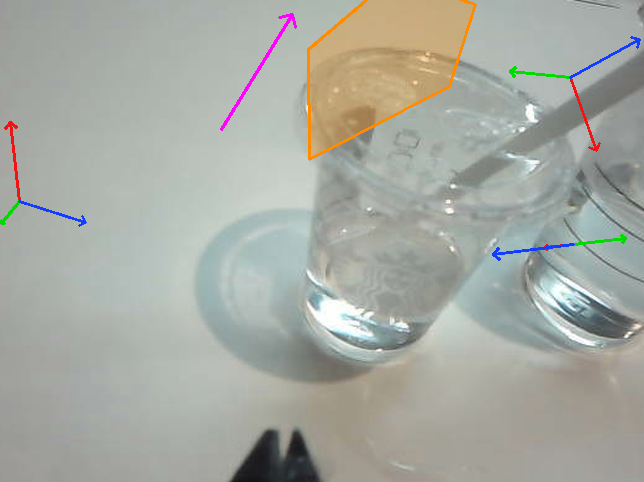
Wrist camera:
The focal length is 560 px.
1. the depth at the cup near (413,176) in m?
0.204 meters
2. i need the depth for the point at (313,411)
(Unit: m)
0.226 meters
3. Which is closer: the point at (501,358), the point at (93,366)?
the point at (93,366)
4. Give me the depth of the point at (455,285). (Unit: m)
0.209 meters
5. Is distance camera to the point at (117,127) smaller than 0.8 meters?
yes
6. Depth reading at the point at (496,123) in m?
0.203 meters
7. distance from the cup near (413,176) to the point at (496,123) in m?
0.036 meters
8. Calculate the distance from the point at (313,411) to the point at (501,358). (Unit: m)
0.095 meters
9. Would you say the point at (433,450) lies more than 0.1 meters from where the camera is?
yes
